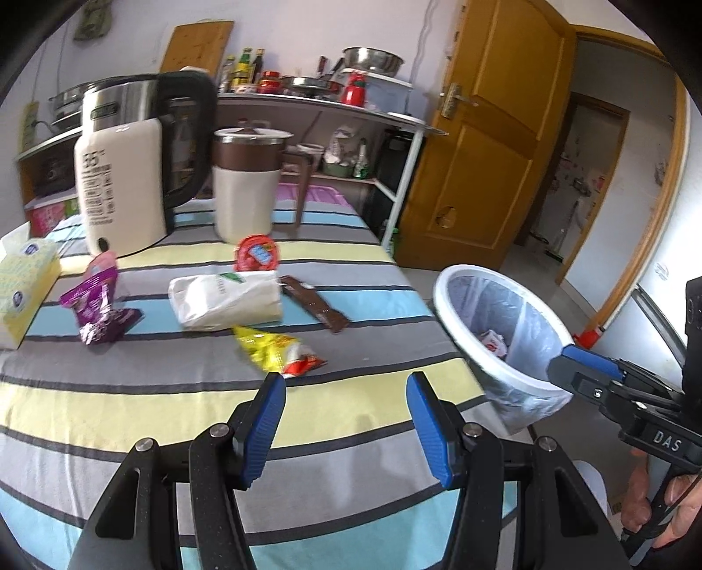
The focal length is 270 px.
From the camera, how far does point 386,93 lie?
2.918 ft

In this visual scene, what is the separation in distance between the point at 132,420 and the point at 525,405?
0.36m

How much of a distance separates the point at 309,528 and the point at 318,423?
0.07m

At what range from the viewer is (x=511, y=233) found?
1396mm

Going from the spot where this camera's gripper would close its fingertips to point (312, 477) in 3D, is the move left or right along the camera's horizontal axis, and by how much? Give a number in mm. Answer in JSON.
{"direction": "left", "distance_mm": 21}

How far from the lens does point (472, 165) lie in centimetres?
106.8

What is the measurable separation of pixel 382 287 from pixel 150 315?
0.795 ft

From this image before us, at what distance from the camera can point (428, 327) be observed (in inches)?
10.53

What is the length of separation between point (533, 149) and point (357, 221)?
4.445 ft

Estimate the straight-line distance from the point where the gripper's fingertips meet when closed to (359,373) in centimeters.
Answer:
7.6

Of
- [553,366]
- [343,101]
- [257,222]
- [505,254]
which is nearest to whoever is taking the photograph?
[553,366]

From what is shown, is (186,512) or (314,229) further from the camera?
(314,229)

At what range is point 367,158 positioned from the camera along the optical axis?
3.803ft

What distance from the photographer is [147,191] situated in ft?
0.76

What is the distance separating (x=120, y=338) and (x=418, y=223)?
127.7 centimetres

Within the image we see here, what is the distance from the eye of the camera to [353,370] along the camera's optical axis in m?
0.21

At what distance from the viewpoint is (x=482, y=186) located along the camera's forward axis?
115.2 cm

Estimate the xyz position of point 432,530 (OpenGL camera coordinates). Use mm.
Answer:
(52, -137, -117)

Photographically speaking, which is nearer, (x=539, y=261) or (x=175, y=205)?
(x=175, y=205)

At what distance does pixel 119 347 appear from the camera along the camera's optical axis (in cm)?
16.0

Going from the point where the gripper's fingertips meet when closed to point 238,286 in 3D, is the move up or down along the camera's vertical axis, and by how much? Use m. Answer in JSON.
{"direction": "up", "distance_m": 0.050}

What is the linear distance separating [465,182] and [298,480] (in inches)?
53.62

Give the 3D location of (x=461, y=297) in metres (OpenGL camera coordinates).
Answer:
(0.184, 0.015, -0.411)

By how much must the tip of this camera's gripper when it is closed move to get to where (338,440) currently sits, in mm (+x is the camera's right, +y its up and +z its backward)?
(-6, -52, -28)

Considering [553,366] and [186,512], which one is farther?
[553,366]

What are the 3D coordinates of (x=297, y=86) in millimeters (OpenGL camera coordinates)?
(-175, 768, -694)

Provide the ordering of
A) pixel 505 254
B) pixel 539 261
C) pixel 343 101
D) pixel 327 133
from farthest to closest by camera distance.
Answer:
pixel 539 261 > pixel 505 254 > pixel 327 133 > pixel 343 101
